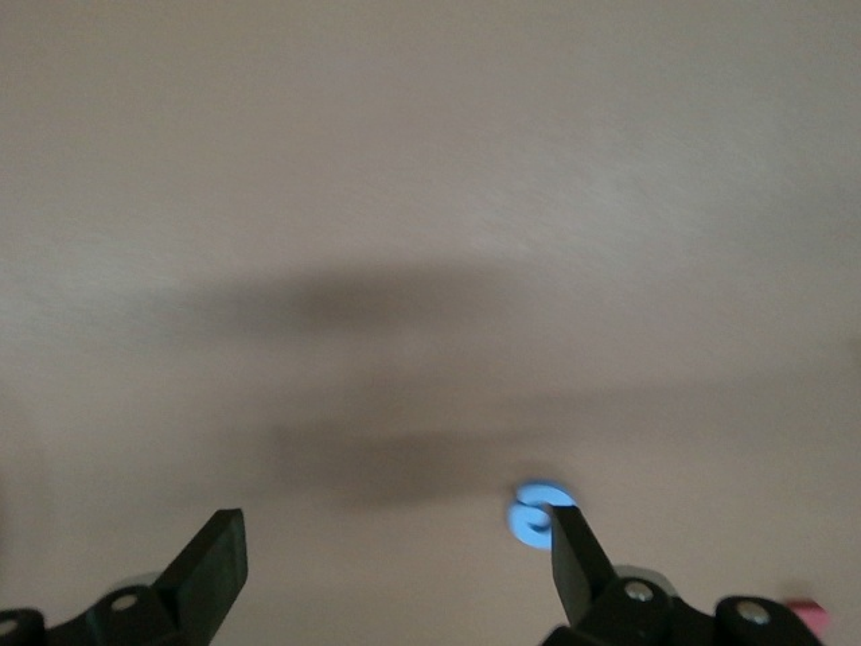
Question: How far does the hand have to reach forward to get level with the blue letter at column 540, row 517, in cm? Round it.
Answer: 8 cm along the approach axis.

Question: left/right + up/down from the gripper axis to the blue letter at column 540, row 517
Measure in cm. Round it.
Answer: It's 6 cm to the right and 4 cm down.

